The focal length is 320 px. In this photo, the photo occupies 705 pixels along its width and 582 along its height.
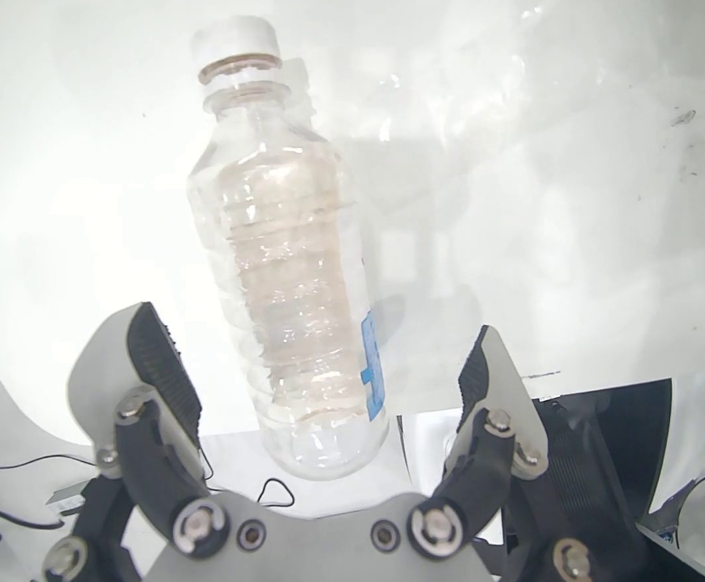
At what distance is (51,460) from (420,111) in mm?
1642

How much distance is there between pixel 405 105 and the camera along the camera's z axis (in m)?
0.14

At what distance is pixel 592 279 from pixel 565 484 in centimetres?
60.4

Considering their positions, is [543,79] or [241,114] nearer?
[241,114]

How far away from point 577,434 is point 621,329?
54.5 centimetres

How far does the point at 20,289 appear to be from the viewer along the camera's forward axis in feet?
0.54

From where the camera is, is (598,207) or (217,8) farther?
(598,207)

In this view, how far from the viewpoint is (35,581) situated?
51.14 inches

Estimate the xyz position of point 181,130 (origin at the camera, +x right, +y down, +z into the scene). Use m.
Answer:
(-0.080, -0.076, 0.143)

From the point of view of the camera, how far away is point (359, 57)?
0.14m

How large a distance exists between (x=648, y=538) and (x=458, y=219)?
0.83 metres

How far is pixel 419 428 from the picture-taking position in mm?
600

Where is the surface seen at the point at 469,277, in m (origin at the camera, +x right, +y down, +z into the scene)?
(0.061, -0.007, 0.172)

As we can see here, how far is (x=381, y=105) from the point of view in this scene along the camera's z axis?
14.5 centimetres

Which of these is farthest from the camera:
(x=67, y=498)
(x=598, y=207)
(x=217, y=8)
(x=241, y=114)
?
(x=67, y=498)

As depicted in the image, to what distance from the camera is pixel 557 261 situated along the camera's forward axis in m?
0.17

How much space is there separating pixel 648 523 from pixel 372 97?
901 mm

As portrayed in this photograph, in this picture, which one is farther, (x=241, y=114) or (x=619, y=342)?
(x=619, y=342)

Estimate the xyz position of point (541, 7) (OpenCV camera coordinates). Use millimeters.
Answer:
(79, -118, 135)

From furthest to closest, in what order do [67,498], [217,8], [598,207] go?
[67,498], [598,207], [217,8]

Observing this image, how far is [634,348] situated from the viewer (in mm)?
187

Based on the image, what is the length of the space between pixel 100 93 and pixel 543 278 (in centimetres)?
23.7

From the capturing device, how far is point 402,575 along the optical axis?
0.05 meters
